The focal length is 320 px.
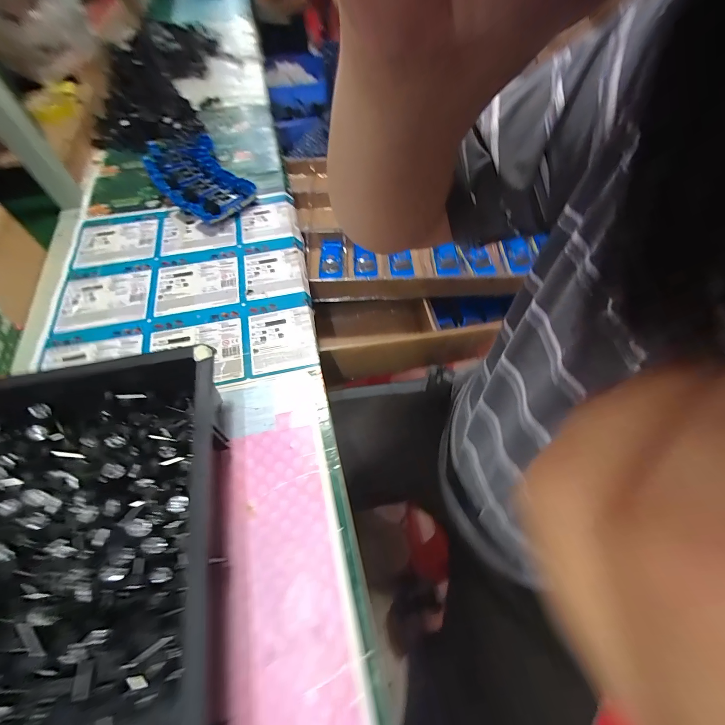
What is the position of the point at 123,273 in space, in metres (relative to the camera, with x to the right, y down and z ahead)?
(-0.426, -0.159, 0.578)

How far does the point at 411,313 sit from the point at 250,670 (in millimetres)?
656

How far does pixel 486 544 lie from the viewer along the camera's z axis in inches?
15.99

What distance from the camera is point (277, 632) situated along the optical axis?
1.052 ft

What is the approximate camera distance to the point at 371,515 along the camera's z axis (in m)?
1.007

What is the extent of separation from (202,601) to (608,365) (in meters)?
0.426

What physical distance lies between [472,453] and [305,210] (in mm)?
701

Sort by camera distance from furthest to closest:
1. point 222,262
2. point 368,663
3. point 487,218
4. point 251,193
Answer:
point 251,193, point 222,262, point 368,663, point 487,218

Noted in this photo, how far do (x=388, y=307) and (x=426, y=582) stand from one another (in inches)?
26.42

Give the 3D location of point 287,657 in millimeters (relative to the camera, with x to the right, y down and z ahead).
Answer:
(-73, 284, 312)

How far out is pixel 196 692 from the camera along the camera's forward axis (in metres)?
0.293

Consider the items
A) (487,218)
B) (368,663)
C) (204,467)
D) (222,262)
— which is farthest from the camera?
(222,262)

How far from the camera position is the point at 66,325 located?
52.2 centimetres

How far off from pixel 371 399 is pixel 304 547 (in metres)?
0.267

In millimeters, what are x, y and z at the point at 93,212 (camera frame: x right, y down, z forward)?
(-577, -321, 695)

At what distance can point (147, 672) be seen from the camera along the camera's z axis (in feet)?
0.965

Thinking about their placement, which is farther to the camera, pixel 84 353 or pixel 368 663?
pixel 84 353

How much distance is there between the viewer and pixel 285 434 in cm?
42.3

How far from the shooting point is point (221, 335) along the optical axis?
50.4cm

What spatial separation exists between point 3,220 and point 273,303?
0.503 metres

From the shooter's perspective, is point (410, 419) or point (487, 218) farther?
point (410, 419)

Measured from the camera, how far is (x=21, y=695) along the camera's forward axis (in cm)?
27.9

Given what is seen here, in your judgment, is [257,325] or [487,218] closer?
[487,218]
